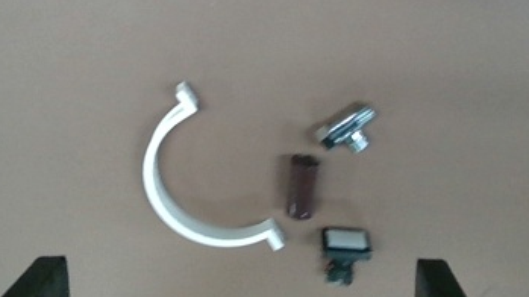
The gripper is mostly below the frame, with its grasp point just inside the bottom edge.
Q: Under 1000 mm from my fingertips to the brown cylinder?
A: Yes
